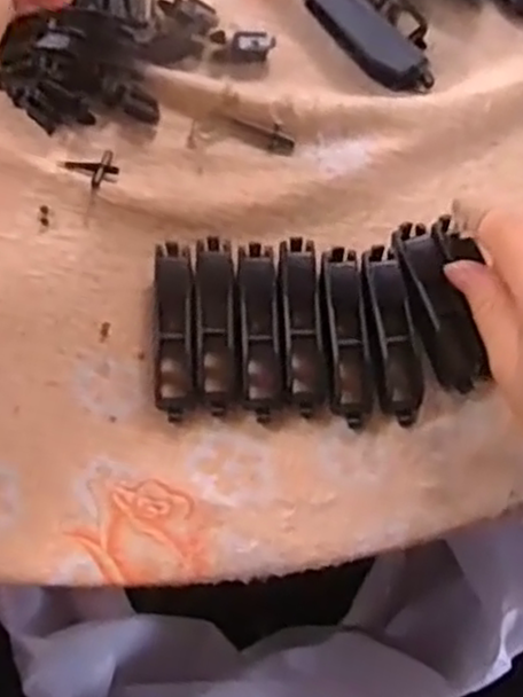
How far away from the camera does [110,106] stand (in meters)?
0.382

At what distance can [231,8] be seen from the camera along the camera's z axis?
1.302ft

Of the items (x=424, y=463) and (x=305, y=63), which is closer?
(x=424, y=463)

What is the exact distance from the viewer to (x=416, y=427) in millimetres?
351

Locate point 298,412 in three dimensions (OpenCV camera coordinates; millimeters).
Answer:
(16, 27, 348)

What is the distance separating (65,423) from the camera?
0.347 meters

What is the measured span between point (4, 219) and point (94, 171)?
0.046m

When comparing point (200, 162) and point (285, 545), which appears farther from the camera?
point (200, 162)

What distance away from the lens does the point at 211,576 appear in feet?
1.097

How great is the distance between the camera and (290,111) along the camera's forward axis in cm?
37.6

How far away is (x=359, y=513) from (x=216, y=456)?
0.065 metres

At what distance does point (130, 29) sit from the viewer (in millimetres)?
377

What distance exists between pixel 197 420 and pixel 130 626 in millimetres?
242

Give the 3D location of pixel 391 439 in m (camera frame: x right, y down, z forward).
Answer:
(0.056, 0.039, 0.350)

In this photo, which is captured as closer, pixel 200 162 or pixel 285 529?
pixel 285 529

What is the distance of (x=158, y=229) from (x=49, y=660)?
267mm

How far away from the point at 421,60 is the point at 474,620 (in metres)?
0.352

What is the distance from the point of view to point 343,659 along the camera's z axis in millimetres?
536

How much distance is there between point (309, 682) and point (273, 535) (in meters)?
0.237

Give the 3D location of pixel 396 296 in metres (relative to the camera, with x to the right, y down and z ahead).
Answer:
(0.057, -0.022, 0.349)

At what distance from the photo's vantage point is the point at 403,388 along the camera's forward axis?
0.348 metres
